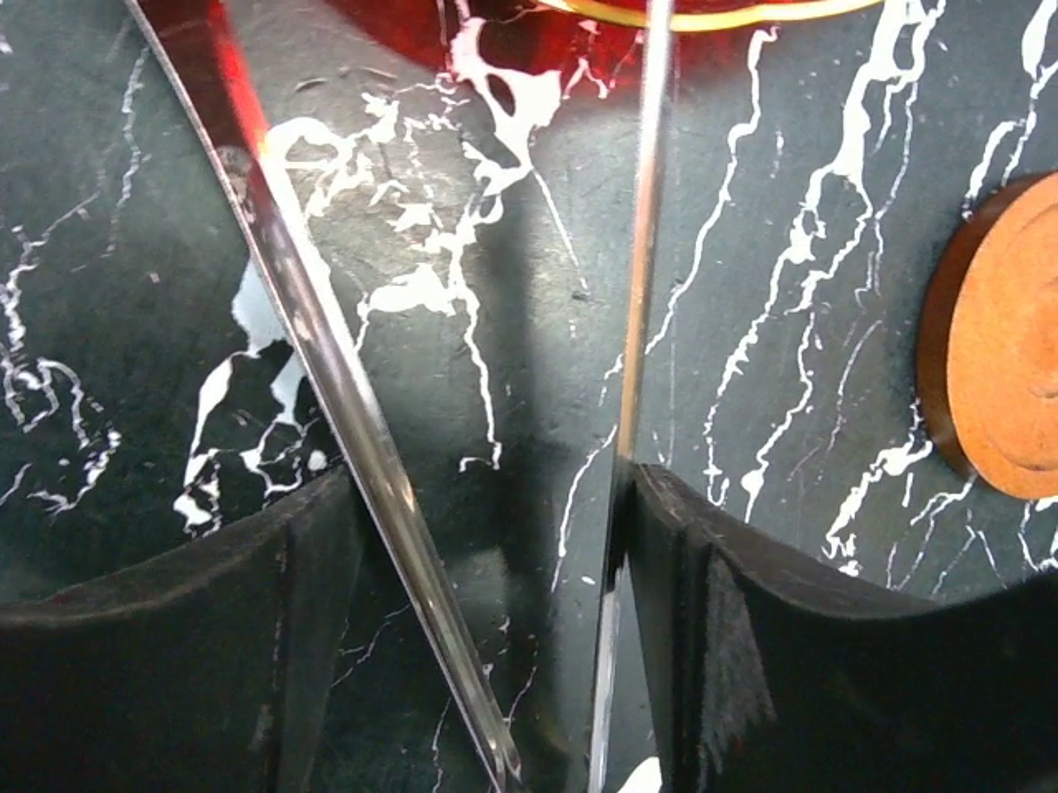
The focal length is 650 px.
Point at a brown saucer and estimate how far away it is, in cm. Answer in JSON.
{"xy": [986, 364], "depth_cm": 20.3}
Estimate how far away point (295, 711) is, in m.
0.104
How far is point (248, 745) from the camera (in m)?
0.086
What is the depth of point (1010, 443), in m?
0.212
